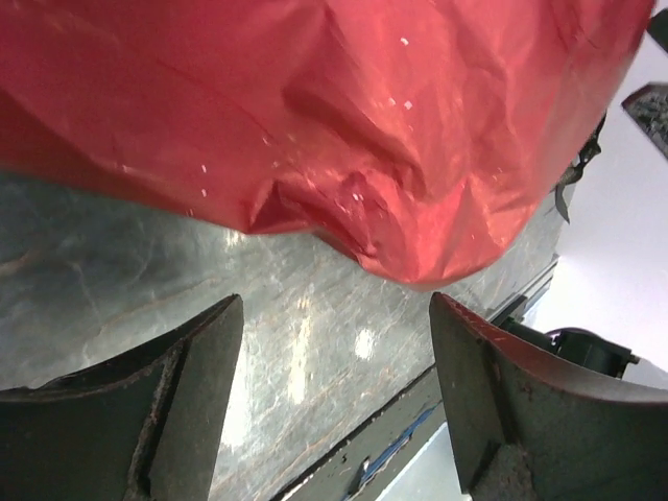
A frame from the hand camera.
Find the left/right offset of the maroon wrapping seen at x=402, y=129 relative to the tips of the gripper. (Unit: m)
0.022 right
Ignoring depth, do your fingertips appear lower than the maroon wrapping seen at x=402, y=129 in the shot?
yes
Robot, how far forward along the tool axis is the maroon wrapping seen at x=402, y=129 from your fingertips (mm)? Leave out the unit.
35
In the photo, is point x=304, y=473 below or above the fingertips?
below
